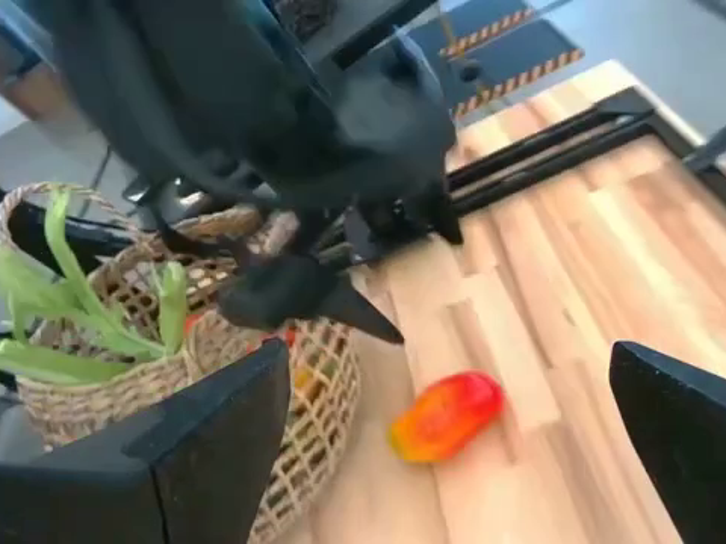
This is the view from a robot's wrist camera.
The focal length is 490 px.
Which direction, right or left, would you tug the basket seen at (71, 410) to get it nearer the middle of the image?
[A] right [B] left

A

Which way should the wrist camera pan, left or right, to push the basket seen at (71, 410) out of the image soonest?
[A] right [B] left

A

